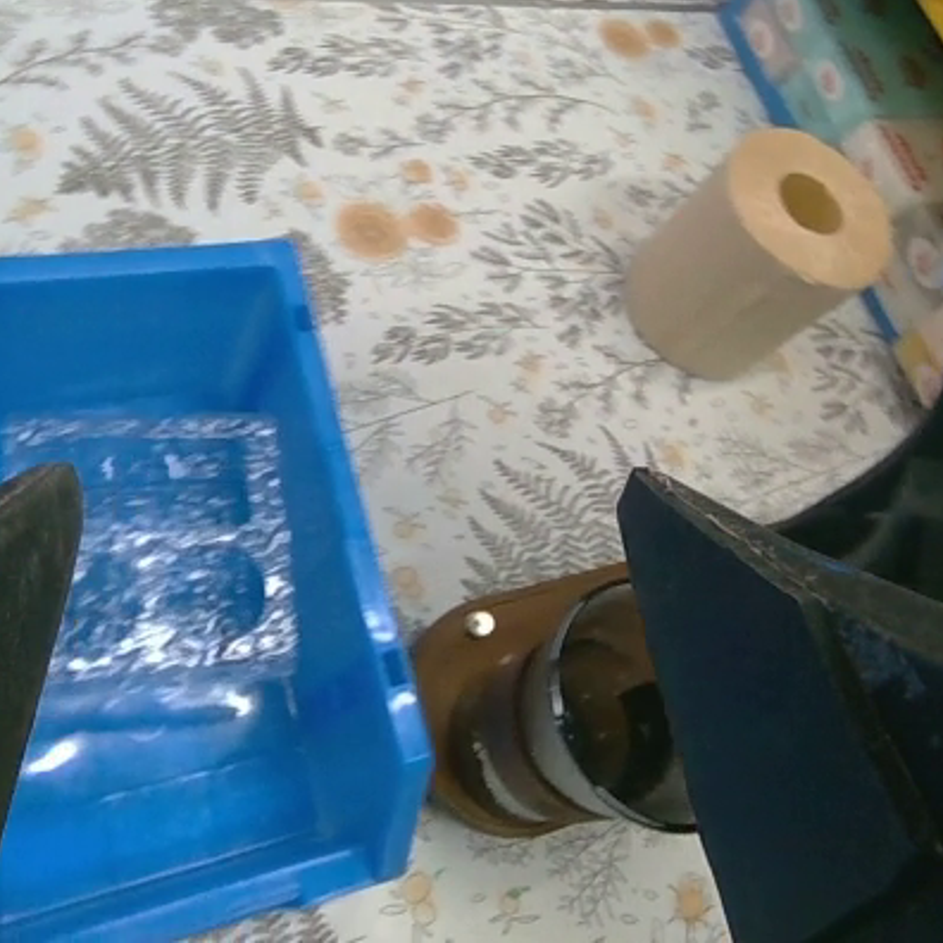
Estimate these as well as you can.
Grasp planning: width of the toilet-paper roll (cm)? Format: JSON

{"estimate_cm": 9.4}

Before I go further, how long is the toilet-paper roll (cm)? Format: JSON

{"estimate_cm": 14.5}

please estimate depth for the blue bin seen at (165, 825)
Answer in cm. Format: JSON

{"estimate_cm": 36.9}

